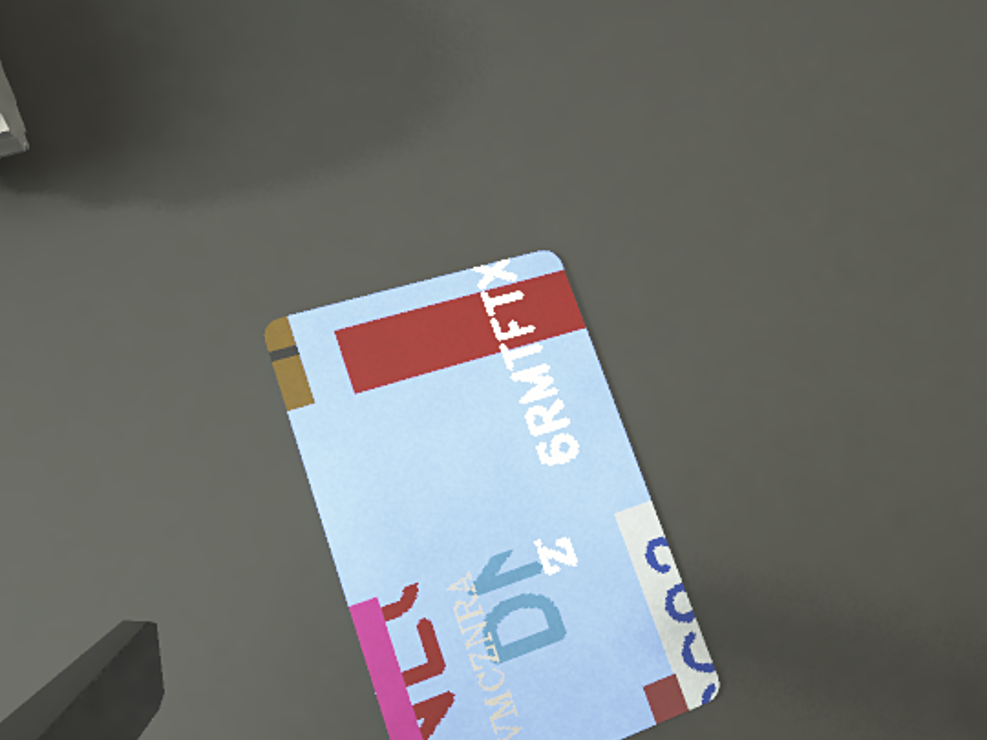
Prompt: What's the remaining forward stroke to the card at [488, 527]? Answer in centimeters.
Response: Around 5.7 centimeters forward.

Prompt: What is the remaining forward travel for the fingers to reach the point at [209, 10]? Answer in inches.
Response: Looks like 3.9 inches.

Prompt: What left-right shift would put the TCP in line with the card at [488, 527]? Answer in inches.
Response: That's 0.8 inches to the left.

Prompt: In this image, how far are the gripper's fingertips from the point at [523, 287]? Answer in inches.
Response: Distance is 3.5 inches.

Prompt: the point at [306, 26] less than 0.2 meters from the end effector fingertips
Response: Yep.

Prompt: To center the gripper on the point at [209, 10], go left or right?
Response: Easy: left.

